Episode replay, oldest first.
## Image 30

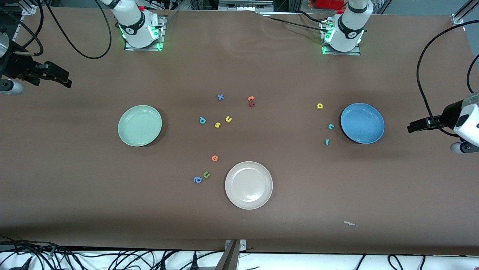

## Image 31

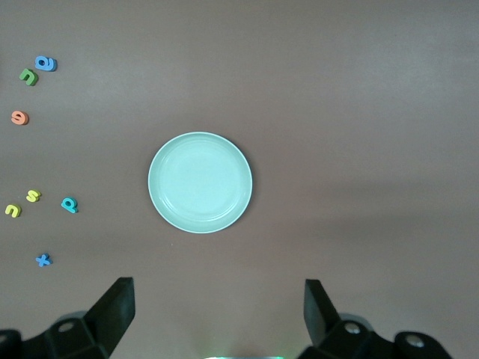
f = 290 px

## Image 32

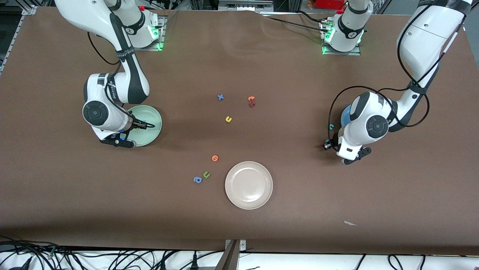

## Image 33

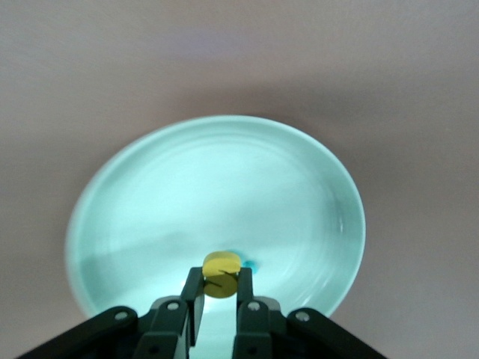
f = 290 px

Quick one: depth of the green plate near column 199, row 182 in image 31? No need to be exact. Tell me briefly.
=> Roughly 57 cm.
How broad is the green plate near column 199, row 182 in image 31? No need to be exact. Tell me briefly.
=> Probably around 20 cm.
